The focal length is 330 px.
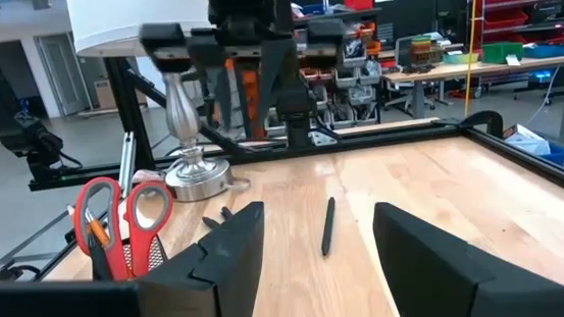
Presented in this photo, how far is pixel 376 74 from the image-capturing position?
217.9cm

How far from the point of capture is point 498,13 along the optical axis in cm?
352.7

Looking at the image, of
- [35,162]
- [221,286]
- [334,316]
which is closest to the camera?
[221,286]

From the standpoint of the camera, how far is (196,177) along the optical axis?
0.599 meters

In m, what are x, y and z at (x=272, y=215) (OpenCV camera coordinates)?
(-0.014, 0.087, 0.503)

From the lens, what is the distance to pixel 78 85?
518.5 centimetres

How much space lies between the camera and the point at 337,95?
7.499 feet

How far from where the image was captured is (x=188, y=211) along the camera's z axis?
0.554m

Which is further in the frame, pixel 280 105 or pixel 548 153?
pixel 548 153

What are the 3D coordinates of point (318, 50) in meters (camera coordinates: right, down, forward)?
(0.034, -0.100, 0.306)

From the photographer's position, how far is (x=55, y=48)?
16.355ft

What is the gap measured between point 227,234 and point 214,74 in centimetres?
23.6

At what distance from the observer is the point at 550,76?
3493 millimetres

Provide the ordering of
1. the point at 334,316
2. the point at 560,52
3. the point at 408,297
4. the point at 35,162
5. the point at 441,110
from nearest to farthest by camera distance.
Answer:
the point at 408,297 → the point at 334,316 → the point at 35,162 → the point at 560,52 → the point at 441,110

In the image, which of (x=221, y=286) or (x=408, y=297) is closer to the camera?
(x=221, y=286)

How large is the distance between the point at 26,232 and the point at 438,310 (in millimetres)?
3186

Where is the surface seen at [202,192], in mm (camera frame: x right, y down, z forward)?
(-141, 60, 591)

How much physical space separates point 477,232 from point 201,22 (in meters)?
0.446

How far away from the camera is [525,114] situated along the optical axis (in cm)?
314.8

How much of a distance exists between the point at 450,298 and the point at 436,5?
13.737ft

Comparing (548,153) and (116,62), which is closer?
(116,62)

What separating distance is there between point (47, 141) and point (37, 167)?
0.064 meters

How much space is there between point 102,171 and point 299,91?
491mm
